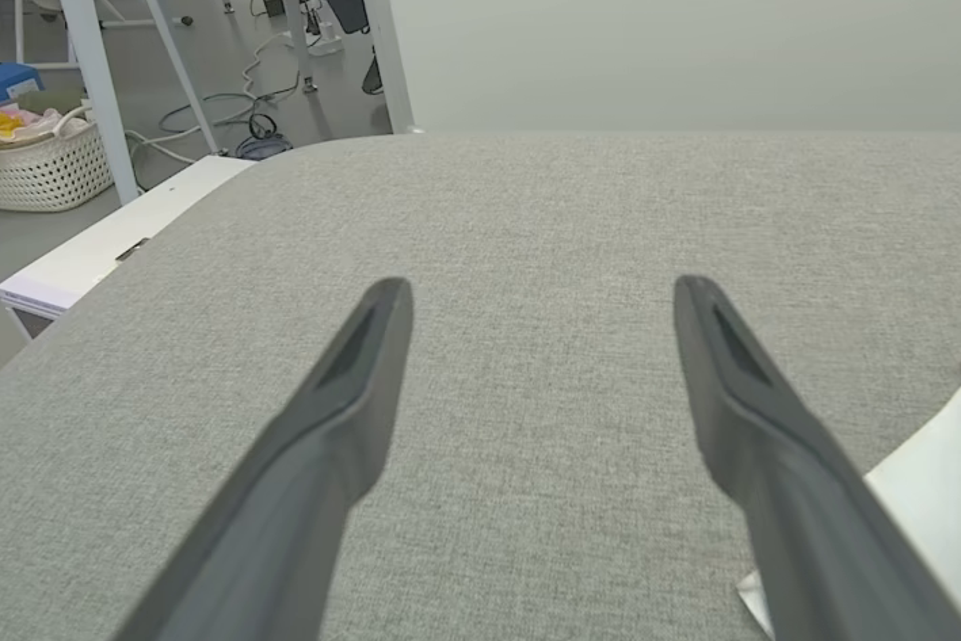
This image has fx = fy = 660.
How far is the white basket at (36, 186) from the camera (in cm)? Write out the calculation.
Actual size ≈ 12.7 cm
Edge pixels: (24, 145), (44, 211)
Apparent size = √((44 − 24)² + (211 − 145)²) = 69 px
Depth = focal length × actual size ÷ apparent size = 660 × 12.7 ÷ 69 = 121.5 cm
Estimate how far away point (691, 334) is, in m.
0.095
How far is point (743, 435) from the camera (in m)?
0.078
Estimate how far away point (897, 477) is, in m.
0.202
